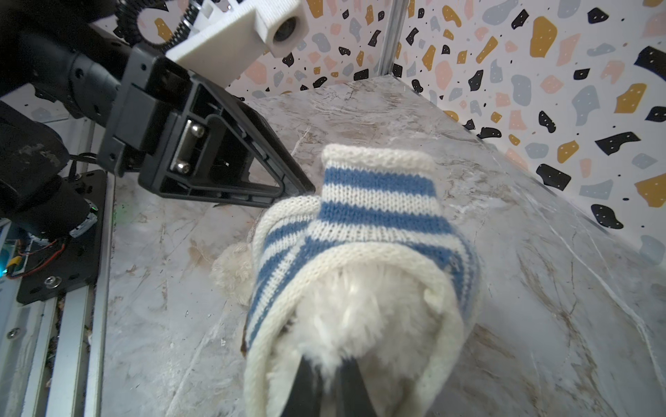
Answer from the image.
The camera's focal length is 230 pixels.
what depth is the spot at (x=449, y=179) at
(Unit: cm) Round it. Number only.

45

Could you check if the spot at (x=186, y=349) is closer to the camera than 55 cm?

Yes

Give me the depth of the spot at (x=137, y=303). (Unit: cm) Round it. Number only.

28

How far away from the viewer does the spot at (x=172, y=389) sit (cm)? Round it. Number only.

23

